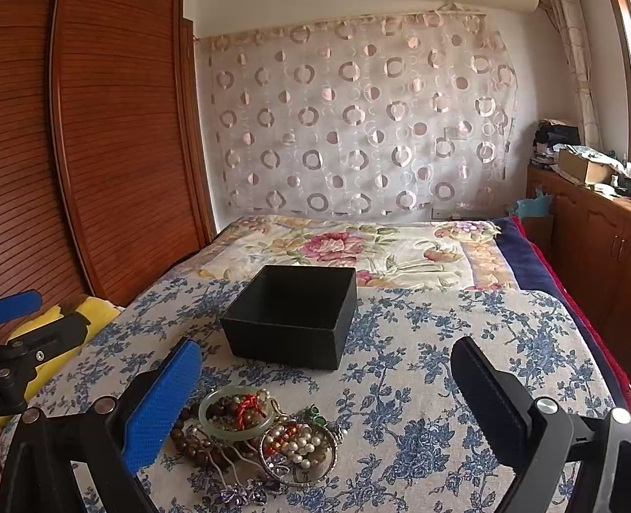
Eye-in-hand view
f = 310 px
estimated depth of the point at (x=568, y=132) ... 1.394 m
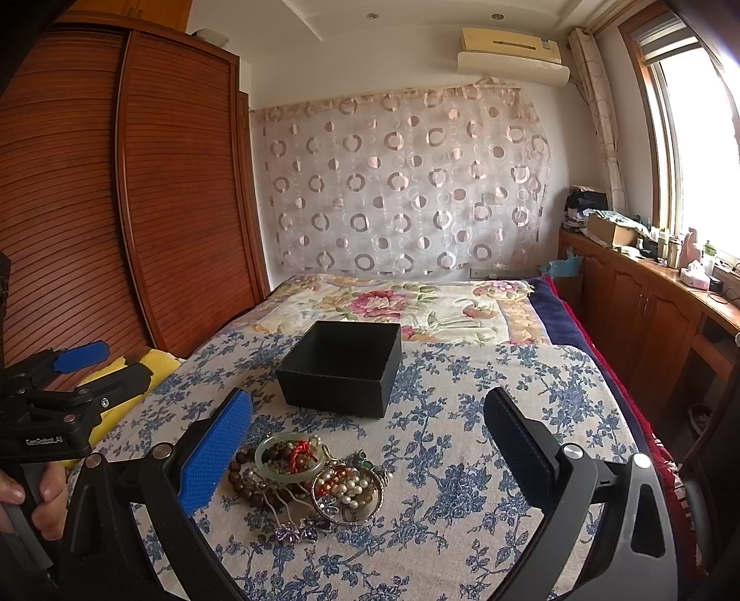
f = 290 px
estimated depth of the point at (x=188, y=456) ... 0.062 m
